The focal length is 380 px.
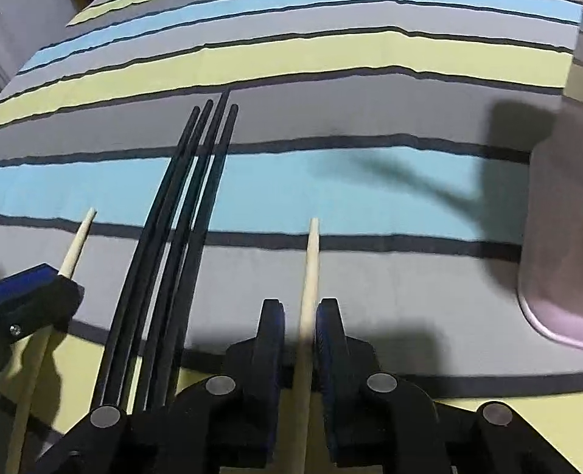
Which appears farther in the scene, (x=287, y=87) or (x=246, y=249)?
(x=287, y=87)

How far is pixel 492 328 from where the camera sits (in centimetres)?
11.2

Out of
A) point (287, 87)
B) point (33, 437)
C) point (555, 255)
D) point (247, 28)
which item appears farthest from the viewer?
point (247, 28)

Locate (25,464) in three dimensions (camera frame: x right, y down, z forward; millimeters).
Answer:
(-119, 104, 113)

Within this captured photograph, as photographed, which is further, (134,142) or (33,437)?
(134,142)

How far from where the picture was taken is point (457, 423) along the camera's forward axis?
0.231 feet

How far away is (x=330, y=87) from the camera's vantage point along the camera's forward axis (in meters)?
0.19

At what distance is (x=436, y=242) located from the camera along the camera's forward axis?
13.3cm

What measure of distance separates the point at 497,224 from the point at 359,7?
0.20 meters

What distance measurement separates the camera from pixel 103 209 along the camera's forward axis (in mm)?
179

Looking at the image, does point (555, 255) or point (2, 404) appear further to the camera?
point (2, 404)

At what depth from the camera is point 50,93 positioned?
27.5 cm

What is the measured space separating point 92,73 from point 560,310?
0.36 metres

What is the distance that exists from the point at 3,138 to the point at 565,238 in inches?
15.43

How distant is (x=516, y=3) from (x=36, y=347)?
15.55 inches

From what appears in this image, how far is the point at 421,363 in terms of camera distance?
0.11 m

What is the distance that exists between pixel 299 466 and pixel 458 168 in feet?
0.43

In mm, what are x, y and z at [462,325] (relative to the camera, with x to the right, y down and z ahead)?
(57, 31, 115)

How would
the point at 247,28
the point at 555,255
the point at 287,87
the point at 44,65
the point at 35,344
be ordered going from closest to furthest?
the point at 555,255
the point at 35,344
the point at 287,87
the point at 247,28
the point at 44,65

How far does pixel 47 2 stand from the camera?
0.88 m

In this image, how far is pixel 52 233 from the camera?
0.588 ft

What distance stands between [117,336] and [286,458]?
83 millimetres

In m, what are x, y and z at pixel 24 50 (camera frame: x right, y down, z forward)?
(-0.887, -0.599, 0.884)
